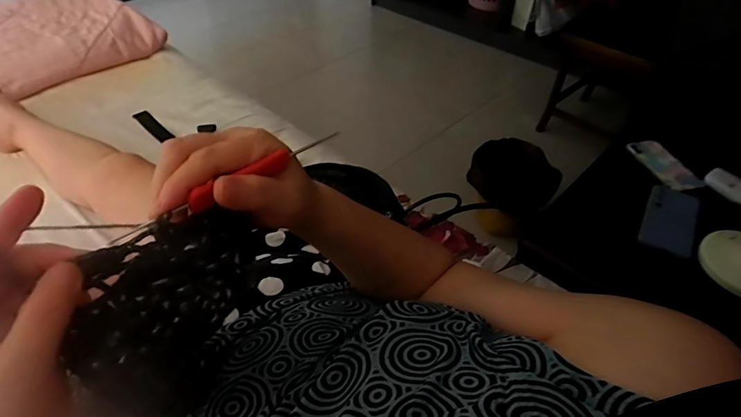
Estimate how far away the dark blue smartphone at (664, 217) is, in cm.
80.6
